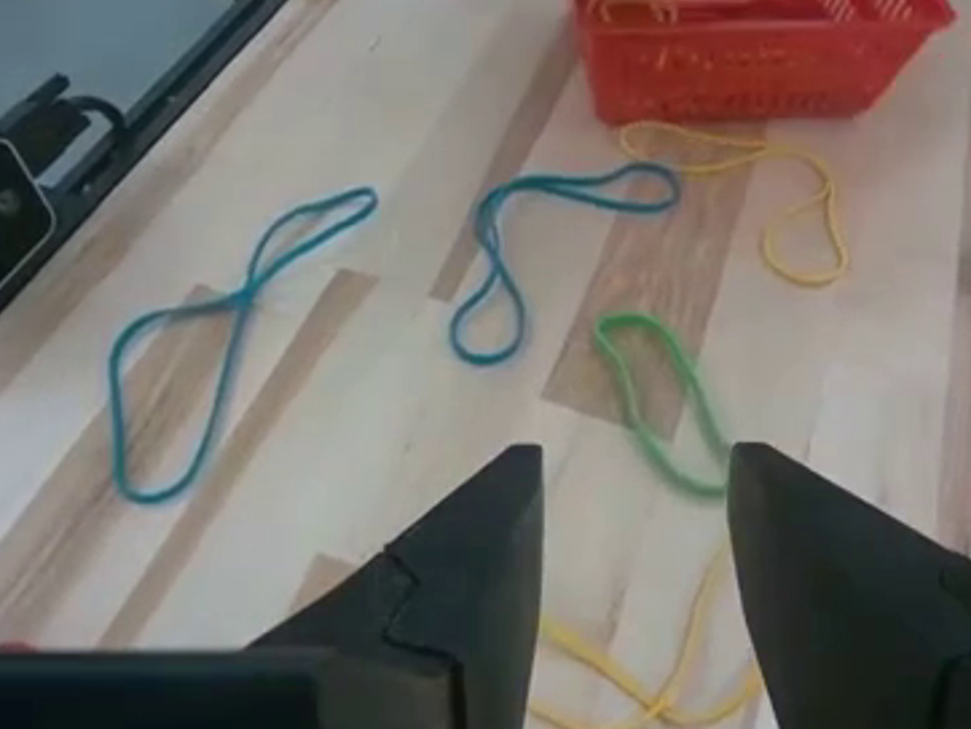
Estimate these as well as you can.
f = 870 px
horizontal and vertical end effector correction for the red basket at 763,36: 0.069 meters right; 0.043 meters up
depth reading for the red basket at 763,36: 0.341 meters
